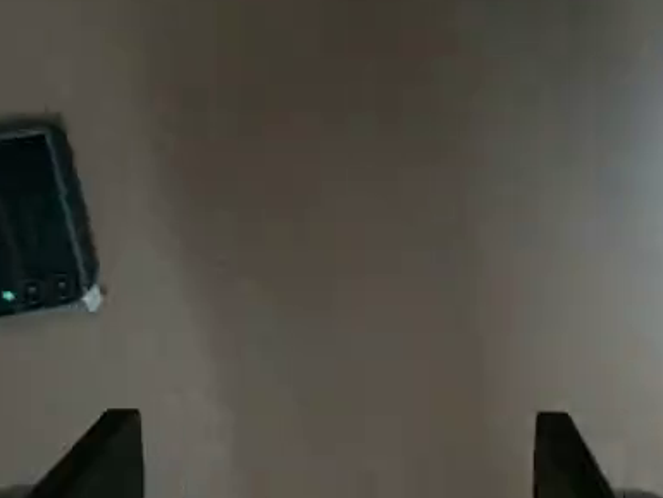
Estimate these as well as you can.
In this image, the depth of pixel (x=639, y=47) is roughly 12 inches.
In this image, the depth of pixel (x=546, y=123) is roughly 13 inches.
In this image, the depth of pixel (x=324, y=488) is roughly 14 inches.
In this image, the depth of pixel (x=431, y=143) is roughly 13 inches.
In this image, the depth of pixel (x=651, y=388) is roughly 14 inches.
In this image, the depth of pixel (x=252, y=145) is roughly 12 inches.
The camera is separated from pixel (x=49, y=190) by 12 inches.
